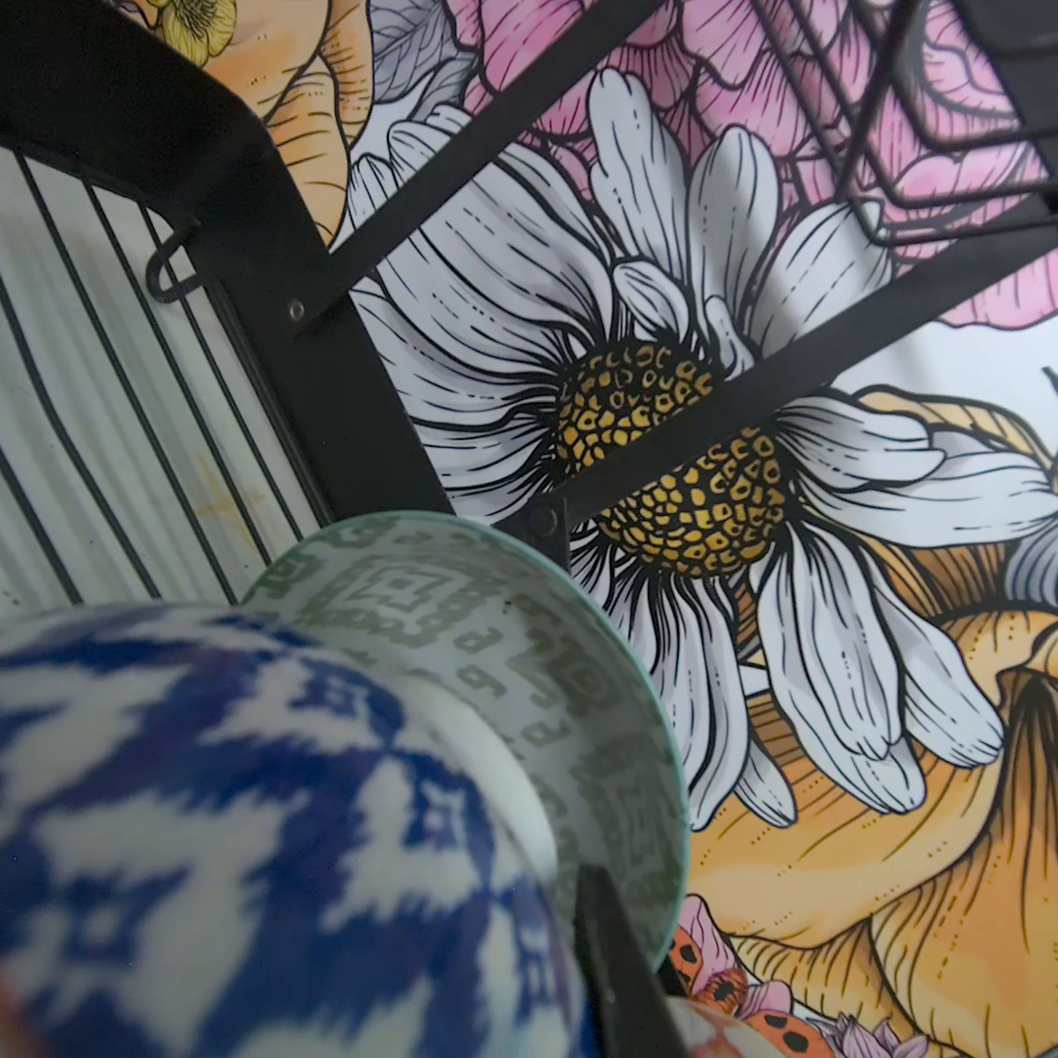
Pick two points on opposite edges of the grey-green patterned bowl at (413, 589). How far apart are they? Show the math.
Actual size ≈ 9.7 cm
Opposite edges: (336, 525), (685, 868)
Size in the image = √((685 - 336)² + (868 - 525)²) = 489 px
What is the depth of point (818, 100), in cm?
20.2
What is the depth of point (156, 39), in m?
0.160
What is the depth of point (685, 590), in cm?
25.7
